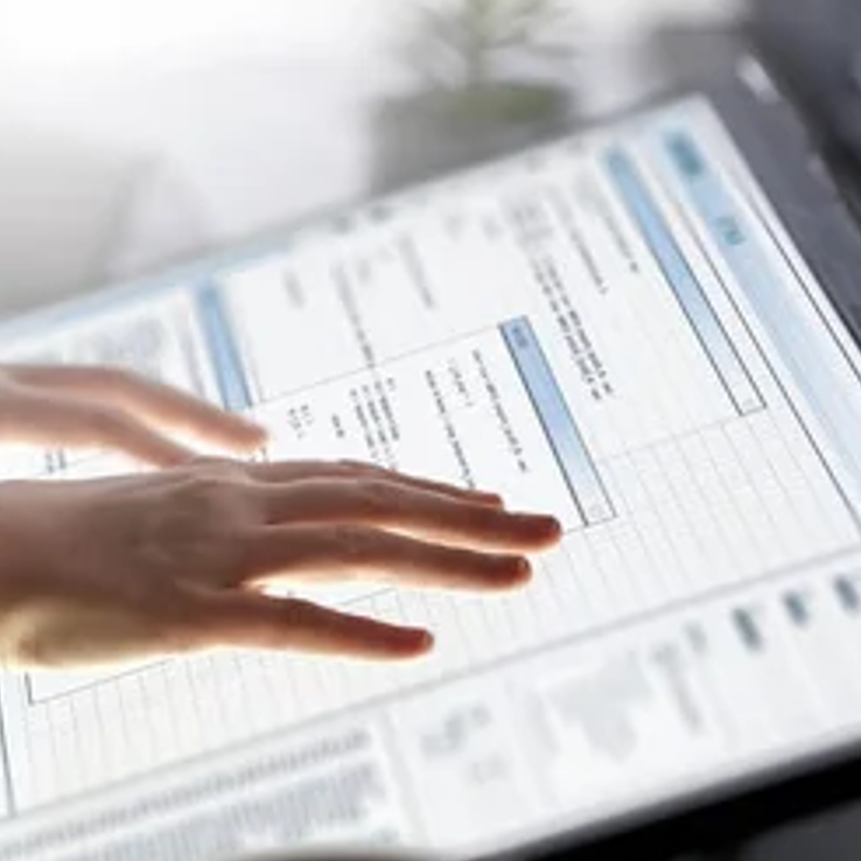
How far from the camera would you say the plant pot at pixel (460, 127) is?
207.4 centimetres
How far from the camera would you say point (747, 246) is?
169.3 centimetres
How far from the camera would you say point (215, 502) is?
156.5 centimetres
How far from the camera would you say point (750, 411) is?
159.0 centimetres
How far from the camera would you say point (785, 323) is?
162.9 centimetres
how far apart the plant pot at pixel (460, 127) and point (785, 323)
46.5 centimetres
